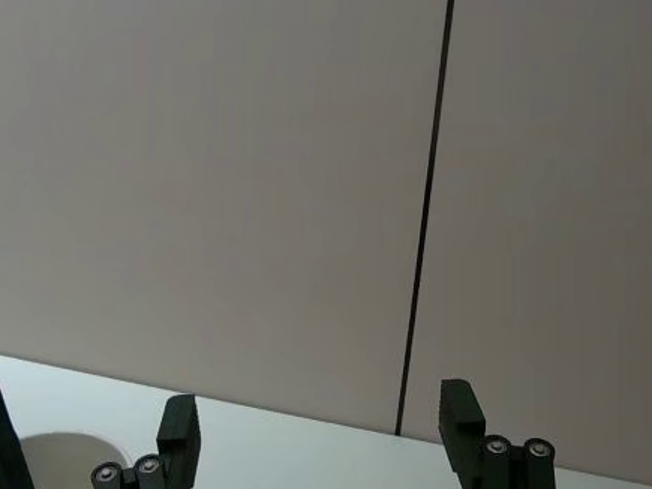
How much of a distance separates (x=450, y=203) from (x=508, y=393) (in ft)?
0.608

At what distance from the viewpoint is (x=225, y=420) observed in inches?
21.89

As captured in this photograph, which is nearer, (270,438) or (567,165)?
(567,165)

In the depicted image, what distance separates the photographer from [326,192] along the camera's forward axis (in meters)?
0.491

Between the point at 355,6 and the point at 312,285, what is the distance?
0.234 metres

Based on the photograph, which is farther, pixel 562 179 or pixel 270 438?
pixel 270 438

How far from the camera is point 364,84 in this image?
454mm

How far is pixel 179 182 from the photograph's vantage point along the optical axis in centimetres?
51.1

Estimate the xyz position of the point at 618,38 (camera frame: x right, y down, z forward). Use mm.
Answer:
(205, -145, 412)

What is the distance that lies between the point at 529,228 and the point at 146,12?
0.352 meters

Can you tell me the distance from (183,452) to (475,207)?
1.214 feet

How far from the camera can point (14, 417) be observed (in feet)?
1.741

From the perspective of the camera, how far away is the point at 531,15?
41.6 cm

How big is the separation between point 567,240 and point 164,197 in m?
0.340

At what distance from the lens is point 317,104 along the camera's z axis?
0.465m

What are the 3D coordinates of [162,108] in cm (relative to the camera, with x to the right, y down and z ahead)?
(-13.7, -11.4, 48.9)

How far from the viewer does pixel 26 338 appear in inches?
23.83

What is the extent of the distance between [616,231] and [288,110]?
0.274 meters

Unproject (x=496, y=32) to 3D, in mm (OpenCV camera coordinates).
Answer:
(123, -154, 424)

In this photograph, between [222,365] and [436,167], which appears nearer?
[436,167]

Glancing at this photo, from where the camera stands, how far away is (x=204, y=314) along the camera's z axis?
556 mm
